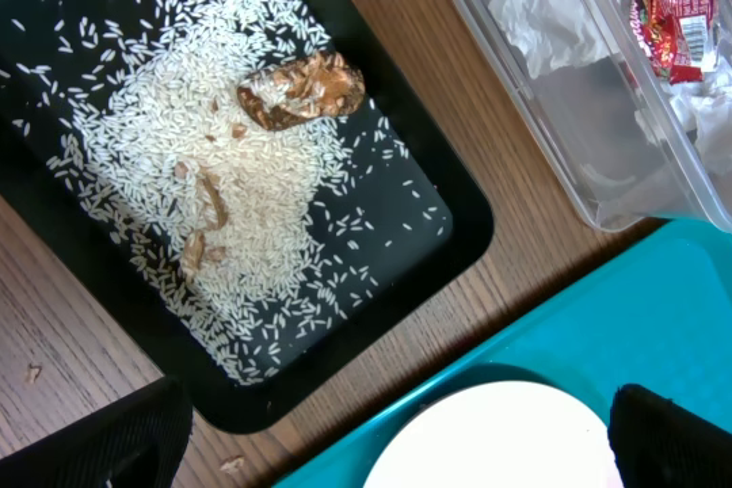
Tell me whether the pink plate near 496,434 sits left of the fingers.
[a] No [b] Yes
a
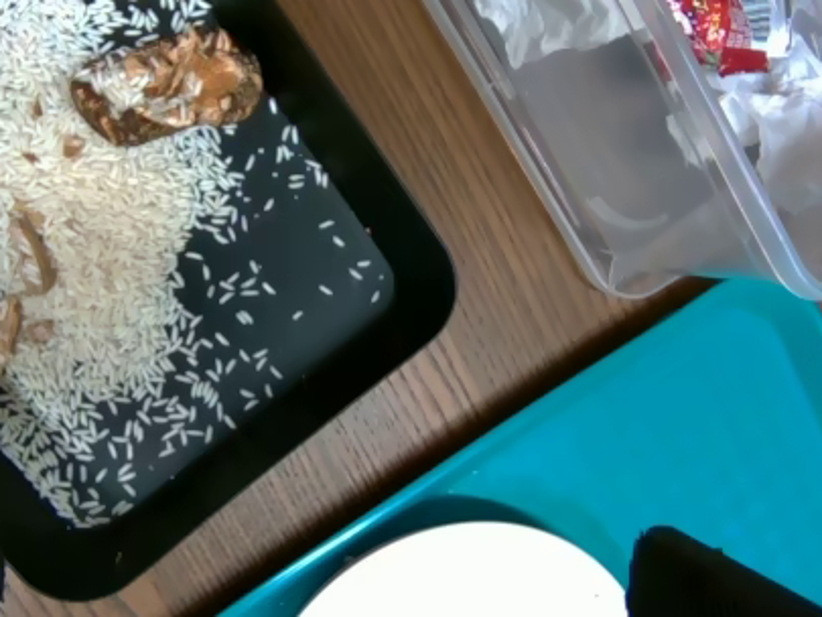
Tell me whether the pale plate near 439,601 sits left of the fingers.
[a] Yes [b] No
b
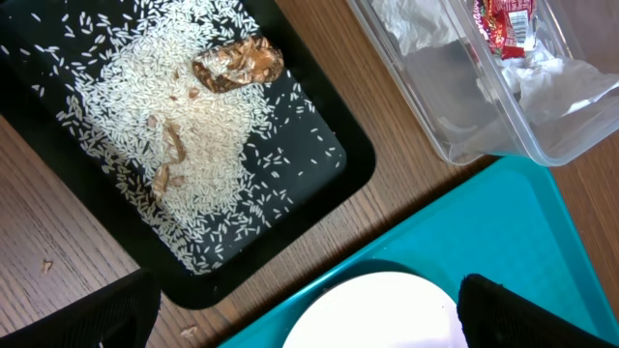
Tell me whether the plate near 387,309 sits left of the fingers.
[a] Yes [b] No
b
